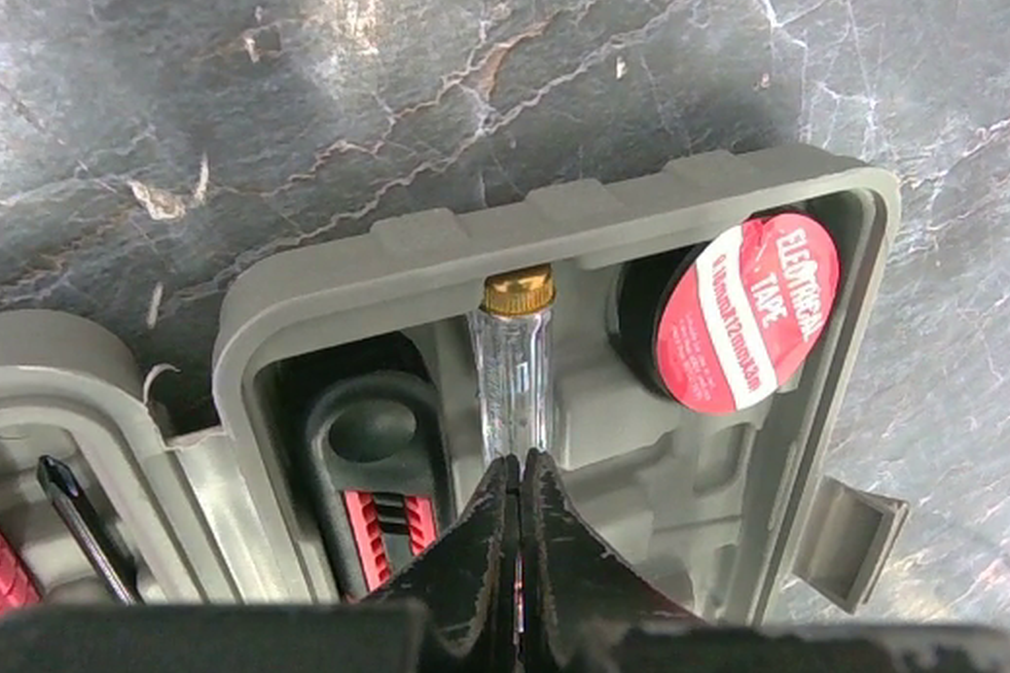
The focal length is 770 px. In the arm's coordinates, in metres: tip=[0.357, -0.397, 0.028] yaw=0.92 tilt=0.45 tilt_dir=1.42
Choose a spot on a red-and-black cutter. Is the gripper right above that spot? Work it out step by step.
Red-and-black cutter: at (384, 512)
Where the gripper would land: (486, 416)
Offset right in the image ~ -0.027 m
Offset up in the image ~ 0.004 m
Image right, in the arm's axes = (cos(yaw), sin(yaw)) = (cos(0.92), sin(0.92)) = (0.606, 0.796)
Image up, in the arm's axes = (-sin(yaw), cos(yaw)) = (-0.796, 0.606)
Move = offset right * image right + offset up * image up = -0.027 * (0.606, 0.796) + 0.004 * (-0.796, 0.606) = (-0.020, -0.019) m
Target = tip + move = (0.357, -0.397) + (-0.020, -0.019) = (0.337, -0.416) m
Length of the move = sqrt((-0.020)**2 + (-0.019)**2) = 0.028 m
Lined up (within 0.02 m)? 0.028 >= 0.02, so no
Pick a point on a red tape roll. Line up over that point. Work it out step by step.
Red tape roll: at (746, 312)
Where the gripper would land: (486, 416)
Offset right in the image ~ 0.045 m
Offset up in the image ~ 0.029 m
Image right, in the arm's axes = (cos(yaw), sin(yaw)) = (cos(0.92), sin(0.92)) = (0.606, 0.796)
Image up, in the arm's axes = (-sin(yaw), cos(yaw)) = (-0.796, 0.606)
Move = offset right * image right + offset up * image up = 0.045 * (0.606, 0.796) + 0.029 * (-0.796, 0.606) = (0.004, 0.053) m
Target = tip + move = (0.357, -0.397) + (0.004, 0.053) = (0.361, -0.344) m
Length of the move = sqrt(0.004**2 + 0.053**2) = 0.053 m
Already lined up (within 0.02 m)? 0.053 >= 0.02, so no
